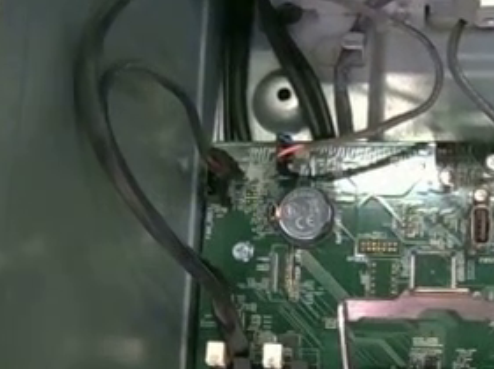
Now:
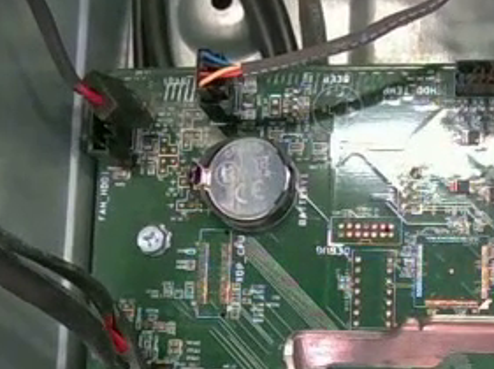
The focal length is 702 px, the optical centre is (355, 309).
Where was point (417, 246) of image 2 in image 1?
[411, 257]
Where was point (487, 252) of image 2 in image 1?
[455, 260]
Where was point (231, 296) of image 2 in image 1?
[292, 287]
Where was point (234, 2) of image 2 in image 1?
[292, 96]
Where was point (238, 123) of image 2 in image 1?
[297, 178]
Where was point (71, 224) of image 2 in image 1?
[191, 240]
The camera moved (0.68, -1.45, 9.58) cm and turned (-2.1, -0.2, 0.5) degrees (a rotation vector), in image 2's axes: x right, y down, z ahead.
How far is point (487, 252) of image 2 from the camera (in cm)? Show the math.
In image 1: (455, 260)
Lens distortion: small
Corrected for the turn = (455, 260) rotated by (2.1, 0.2, -0.5) degrees = (457, 233)
Disparity in x = 457 - 487 = -30 px
Pixels from centre = 457 - 355 = 102 px
Depth = (focal length × move right - pixels from centre × move ahead) / disparity = (702 × 0.68 - 102 × 9.58) / (-30) = (477.36 - 977.16) / (-30) = -499.8 / (-30) = 16.7 cm
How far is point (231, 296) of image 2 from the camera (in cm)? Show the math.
In image 1: (292, 287)
Lens distortion: small
Corrected for the turn = (292, 287) rotated by (2.1, 0.2, -0.5) degrees = (294, 262)
Disparity in x = 294 - 231 = 63 px
Pixels from centre = 294 - 355 = -61 px
Depth = (focal length × move right - pixels from centre × move ahead) / disparity = (702 × 0.68 - (-61) × 9.58) / 63 = (477.36 - (-584.38)) / 63 = 1061.74 / 63 = 16.9 cm
